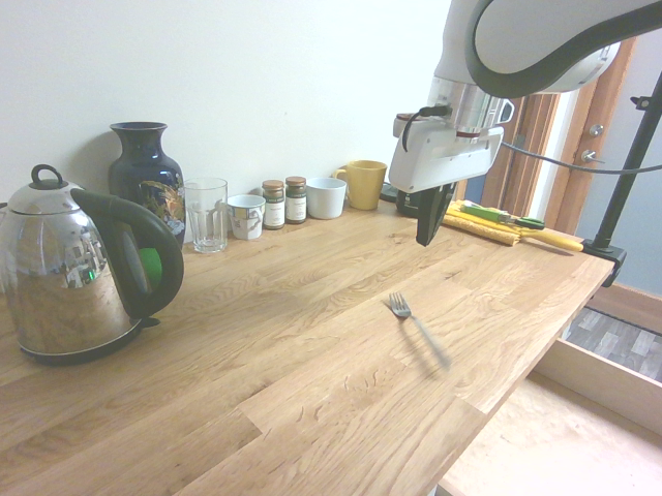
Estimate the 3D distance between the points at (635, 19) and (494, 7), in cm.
10.0
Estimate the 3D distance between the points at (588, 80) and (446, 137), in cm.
14.7
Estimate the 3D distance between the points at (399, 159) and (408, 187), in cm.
3.4
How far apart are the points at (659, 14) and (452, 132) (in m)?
0.221
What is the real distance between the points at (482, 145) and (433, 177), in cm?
10.8
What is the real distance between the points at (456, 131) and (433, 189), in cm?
8.1
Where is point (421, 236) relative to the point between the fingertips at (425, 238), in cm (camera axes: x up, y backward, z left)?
0.3, 0.5, 0.7
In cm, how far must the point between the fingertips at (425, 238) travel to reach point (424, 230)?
1.8
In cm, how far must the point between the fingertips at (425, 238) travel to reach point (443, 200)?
6.6
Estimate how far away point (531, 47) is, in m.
0.321
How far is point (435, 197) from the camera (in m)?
0.540
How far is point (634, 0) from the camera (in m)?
0.282
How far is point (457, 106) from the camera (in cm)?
46.5
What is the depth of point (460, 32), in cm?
43.8
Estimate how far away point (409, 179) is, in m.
0.469
